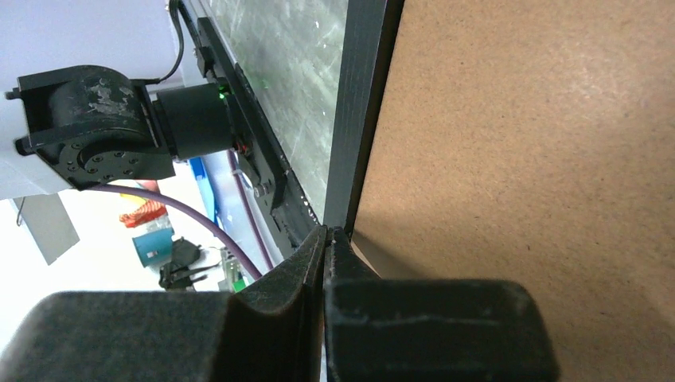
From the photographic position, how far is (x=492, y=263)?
98 mm

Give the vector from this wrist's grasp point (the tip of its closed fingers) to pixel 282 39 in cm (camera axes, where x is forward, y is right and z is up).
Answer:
(5.9, -3.1, 11.0)

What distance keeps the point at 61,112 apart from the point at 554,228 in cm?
30.1

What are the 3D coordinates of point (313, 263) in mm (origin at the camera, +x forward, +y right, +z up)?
(98, -9, -21)

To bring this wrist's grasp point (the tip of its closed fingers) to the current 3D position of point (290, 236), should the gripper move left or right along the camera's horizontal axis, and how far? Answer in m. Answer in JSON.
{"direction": "left", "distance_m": 0.042}

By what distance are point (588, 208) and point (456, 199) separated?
0.118 feet

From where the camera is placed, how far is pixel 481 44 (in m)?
0.08

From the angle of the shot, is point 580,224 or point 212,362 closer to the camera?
point 212,362

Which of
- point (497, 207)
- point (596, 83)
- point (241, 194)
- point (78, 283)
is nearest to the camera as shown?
point (596, 83)

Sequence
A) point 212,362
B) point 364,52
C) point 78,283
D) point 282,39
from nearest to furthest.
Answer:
point 212,362, point 364,52, point 282,39, point 78,283

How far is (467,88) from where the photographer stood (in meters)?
0.09

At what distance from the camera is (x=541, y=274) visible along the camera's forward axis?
86 millimetres

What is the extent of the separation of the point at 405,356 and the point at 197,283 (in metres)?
2.46

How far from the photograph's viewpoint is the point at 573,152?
0.07 m

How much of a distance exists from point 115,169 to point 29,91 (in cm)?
7.4

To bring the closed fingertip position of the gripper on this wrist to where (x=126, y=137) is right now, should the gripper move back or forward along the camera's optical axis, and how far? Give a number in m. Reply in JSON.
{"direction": "forward", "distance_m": 0.104}

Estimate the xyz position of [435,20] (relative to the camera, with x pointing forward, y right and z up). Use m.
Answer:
(0.090, 0.024, 0.044)

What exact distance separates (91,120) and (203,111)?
8.1 centimetres

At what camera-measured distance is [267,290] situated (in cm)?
7.8

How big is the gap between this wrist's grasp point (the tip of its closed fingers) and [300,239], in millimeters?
146

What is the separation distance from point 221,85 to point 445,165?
0.26 m

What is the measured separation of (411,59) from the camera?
4.01 inches

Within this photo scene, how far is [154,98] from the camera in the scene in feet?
2.00

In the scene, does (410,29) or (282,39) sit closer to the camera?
(410,29)

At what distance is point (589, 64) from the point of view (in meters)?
0.06

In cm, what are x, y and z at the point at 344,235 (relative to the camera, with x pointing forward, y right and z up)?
(12.9, 0.0, -1.7)

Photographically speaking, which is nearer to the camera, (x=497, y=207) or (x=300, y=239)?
(x=497, y=207)
